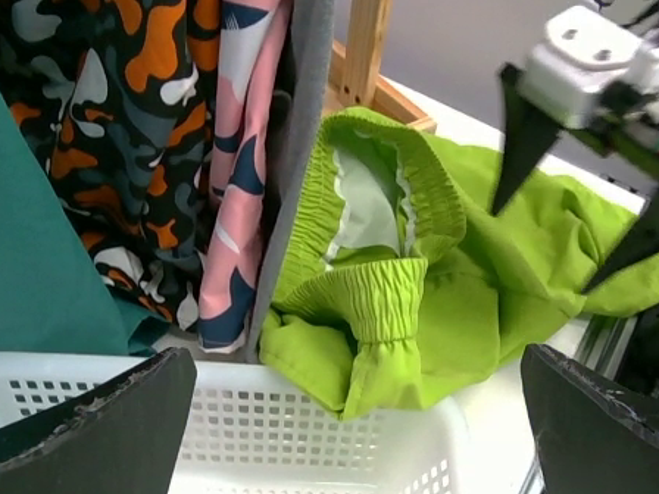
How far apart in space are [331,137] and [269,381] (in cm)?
26.2

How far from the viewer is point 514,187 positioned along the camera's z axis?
0.415m

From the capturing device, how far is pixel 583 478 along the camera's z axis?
4.11 inches

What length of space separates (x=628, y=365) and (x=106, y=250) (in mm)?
473

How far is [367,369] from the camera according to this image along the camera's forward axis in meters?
0.326

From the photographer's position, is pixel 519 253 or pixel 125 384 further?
pixel 519 253

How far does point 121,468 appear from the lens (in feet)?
0.346

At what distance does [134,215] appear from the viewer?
40.9cm

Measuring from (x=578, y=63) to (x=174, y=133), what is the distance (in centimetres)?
23.7

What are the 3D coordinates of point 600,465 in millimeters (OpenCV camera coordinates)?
(48, 39, 97)

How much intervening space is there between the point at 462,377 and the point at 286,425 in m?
0.138

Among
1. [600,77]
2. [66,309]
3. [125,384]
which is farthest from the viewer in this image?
[66,309]

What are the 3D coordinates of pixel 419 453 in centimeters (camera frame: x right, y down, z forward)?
(6.2, 14.2, 38.2)

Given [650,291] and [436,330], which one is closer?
[436,330]

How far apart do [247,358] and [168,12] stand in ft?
0.734

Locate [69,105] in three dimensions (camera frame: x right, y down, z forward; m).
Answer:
(-0.157, -0.085, 0.364)

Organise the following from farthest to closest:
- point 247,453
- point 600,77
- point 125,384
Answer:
point 247,453 → point 600,77 → point 125,384

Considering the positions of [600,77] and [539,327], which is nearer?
[600,77]

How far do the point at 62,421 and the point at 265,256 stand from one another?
29.6 centimetres

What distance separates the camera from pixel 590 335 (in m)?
0.544

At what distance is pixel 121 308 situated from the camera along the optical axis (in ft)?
1.426

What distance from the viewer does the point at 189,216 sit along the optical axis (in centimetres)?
40.9

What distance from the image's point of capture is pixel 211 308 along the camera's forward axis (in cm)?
39.8
